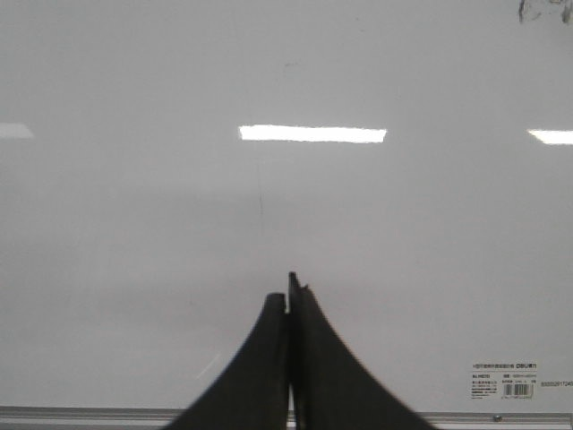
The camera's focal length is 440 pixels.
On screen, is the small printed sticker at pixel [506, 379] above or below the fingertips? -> below
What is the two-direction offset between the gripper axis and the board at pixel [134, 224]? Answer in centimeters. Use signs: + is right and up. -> [-11.0, -5.2]
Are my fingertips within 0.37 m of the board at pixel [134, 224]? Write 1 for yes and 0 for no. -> 1
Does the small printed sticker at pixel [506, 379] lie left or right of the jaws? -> right
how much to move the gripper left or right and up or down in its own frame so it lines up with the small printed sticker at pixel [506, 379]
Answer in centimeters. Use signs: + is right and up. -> [16.0, -16.5]
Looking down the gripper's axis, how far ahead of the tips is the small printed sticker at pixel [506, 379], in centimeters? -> 16.6
